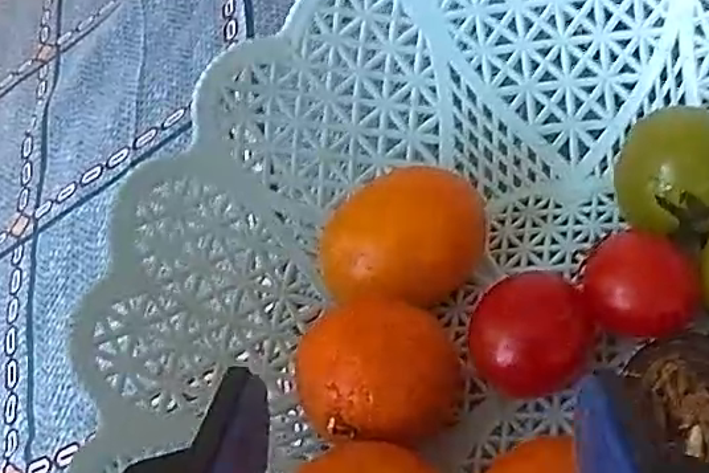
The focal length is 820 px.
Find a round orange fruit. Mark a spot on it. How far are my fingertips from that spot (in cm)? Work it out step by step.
Where the fingertips would meet: pixel (421, 412), depth ≈ 12.9 cm
Round orange fruit: pixel (405, 235), depth ≈ 19.8 cm
Forward = object depth - fingertip depth = 19.8 - 12.9 = 6.9 cm
Right of the fingertips ≈ -0.3 cm
Down from the fingertips ≈ -2.5 cm
Distance = sqrt(forward^2 + right^2 + down^2) = sqrt(6.9^2 + (-0.3)^2 + (-2.5)^2) = 7.3 cm
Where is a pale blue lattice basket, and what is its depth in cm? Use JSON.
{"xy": [507, 61], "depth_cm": 23.1}
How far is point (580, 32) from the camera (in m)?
0.225
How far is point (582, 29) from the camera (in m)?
0.225
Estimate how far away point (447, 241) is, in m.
0.198
